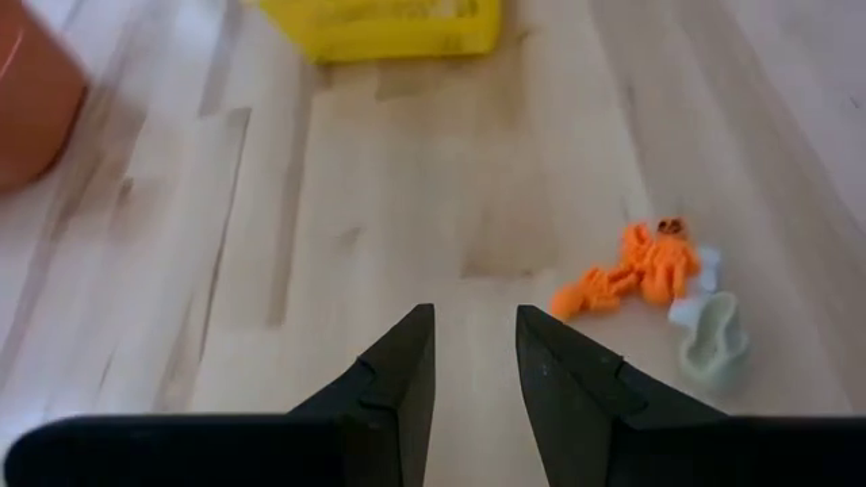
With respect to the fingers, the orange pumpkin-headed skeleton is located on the right.
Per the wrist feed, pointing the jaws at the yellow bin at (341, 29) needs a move up.
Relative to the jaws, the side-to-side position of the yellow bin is 6.7 cm left.
